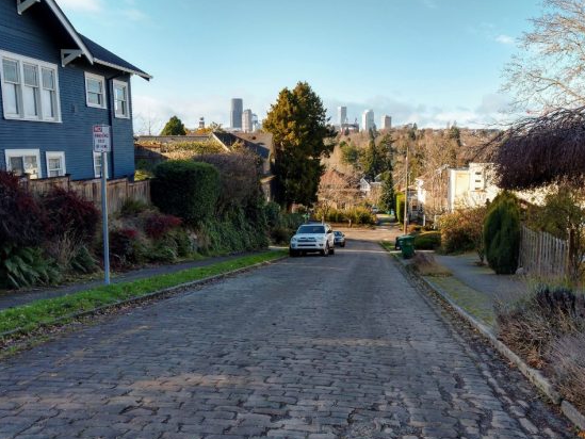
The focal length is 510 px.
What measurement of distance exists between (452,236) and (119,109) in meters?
20.6

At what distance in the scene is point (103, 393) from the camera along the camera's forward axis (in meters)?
5.15

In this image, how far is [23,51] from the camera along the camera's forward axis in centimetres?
1845

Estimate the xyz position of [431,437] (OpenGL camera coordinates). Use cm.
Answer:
(119, -187, -428)

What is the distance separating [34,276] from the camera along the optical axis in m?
11.8

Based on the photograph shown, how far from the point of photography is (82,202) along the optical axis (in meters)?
14.6

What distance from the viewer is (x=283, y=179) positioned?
157ft

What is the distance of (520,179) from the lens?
823 centimetres

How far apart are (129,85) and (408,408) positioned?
24.1 metres

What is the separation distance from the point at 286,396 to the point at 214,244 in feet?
65.5

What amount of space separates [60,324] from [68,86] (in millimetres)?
15201

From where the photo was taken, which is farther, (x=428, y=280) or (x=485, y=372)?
(x=428, y=280)

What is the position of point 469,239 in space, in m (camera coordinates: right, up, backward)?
(10.90, -1.22, -31.05)

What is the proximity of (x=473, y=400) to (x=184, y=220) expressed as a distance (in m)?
19.3

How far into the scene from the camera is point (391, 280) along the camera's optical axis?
1746 centimetres

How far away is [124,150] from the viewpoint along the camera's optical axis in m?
25.1

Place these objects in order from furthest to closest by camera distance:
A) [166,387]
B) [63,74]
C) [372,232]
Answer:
[372,232], [63,74], [166,387]

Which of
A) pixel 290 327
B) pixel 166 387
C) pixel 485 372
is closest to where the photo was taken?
pixel 166 387

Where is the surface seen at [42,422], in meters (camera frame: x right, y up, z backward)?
(-2.14, -1.74, -4.45)

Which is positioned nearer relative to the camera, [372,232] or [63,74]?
[63,74]

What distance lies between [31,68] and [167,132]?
1660 inches

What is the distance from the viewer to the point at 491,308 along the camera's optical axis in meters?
10.8
